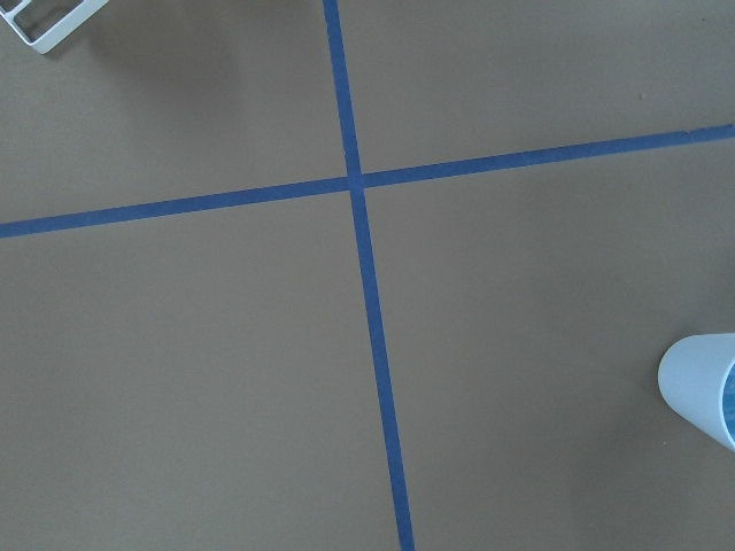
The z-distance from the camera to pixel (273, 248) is 37.2cm.
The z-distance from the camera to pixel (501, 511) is 37.0cm.
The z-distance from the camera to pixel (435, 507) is 37.0cm.
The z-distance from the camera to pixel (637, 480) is 37.0cm.
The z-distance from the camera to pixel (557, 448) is 37.0cm.
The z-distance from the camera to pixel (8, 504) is 37.1cm.
